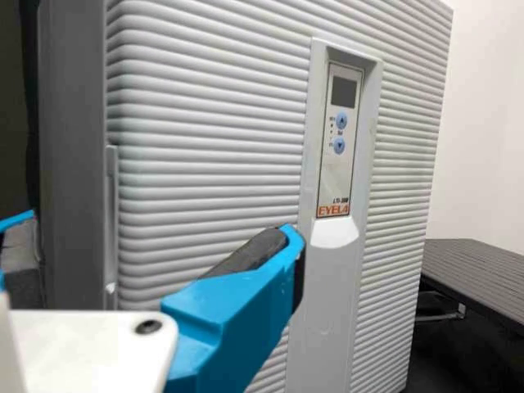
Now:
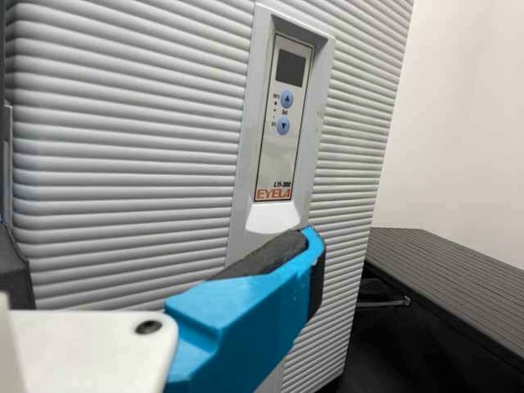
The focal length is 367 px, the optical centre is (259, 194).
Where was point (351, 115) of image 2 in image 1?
[401, 130]
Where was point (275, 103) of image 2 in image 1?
[331, 125]
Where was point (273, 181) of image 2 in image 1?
[333, 198]
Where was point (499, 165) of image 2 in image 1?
out of view
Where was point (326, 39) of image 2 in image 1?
[375, 62]
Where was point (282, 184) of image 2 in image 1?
[341, 200]
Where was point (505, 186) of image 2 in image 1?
out of view
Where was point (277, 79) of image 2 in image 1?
[332, 103]
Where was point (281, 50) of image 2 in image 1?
[335, 76]
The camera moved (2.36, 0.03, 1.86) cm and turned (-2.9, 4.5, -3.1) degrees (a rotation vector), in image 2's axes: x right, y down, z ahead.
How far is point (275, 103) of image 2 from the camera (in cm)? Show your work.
Match in image 1: (331, 125)
Lens distortion: small
With the camera's turn undone = (331, 125) rotated by (2.9, -4.5, 3.1) degrees = (306, 110)
Shift in x = 306 − 275 = 31 px
Pixels from centre = 306 − 259 = 47 px
Depth = (focal length × move right − pixels from centre × move ahead) ÷ shift = (367 × 2.36 − 47 × 1.86) ÷ 31 = (866.12 − 87.42) ÷ 31 = 778.7 ÷ 31 = 25.1 cm
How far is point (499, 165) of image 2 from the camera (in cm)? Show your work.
Match in image 1: out of view, so can't triangulate
Depth ≈ 76.3 cm
